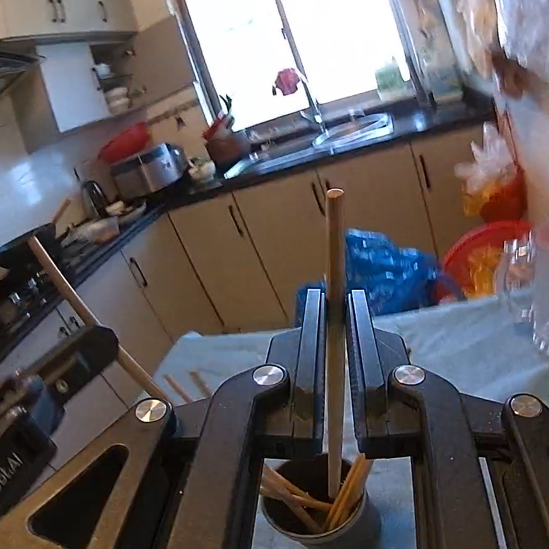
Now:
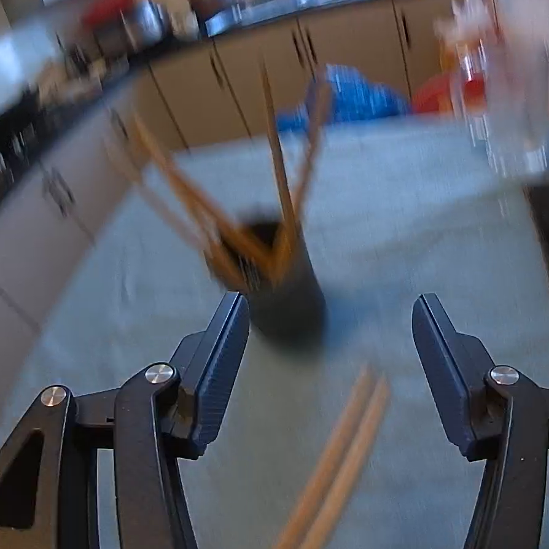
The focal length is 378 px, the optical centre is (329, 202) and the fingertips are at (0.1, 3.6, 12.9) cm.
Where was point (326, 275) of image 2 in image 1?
[378, 489]
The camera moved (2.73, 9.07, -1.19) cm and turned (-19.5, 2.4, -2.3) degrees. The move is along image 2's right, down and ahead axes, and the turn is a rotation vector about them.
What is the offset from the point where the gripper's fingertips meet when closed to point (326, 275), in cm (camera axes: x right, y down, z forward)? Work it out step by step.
In image 1: (378, 489)
Lens distortion: too large to triangulate
Estimated depth ≈ 38.4 cm
Right of the camera = (x - centre x) * depth / focal length = (326 - 329) * 38.4 / 378 = -0.3 cm
Down from the camera = (y - centre y) * depth / focal length = (275 - 202) * 38.4 / 378 = 7.4 cm
Offset = (right, down, depth) - fingertips = (-0.3, 7.4, 38.4) - (0.1, 3.6, 12.9) = (-0.4, 3.8, 25.5) cm
Between the fingers? no
